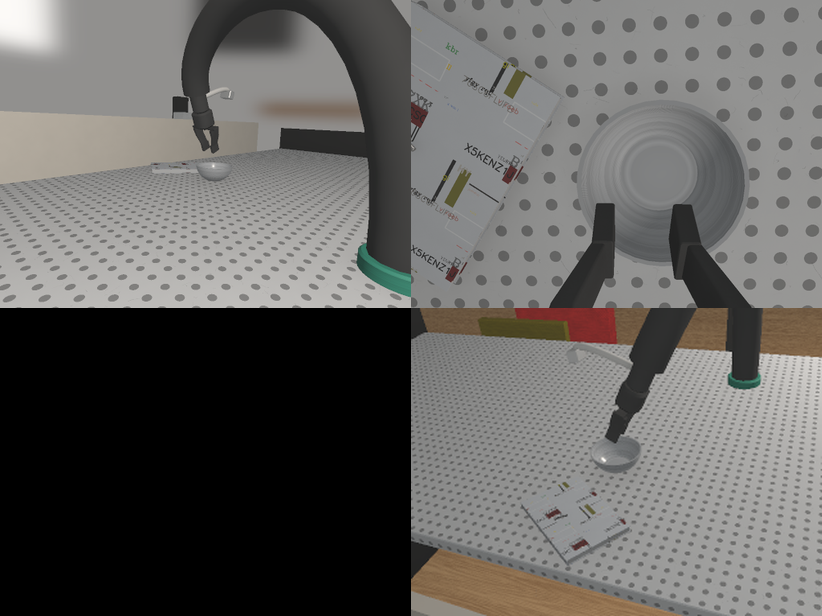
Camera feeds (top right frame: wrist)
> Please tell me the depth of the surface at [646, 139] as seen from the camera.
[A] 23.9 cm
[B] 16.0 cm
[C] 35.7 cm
[A]
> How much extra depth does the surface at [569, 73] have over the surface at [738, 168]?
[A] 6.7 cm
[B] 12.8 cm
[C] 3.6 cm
[C]
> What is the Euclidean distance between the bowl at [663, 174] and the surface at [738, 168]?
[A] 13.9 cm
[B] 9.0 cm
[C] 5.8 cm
[C]
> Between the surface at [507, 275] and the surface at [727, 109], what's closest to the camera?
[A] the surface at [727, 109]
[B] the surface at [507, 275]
[A]
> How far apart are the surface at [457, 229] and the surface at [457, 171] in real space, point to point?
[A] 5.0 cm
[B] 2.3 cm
[A]
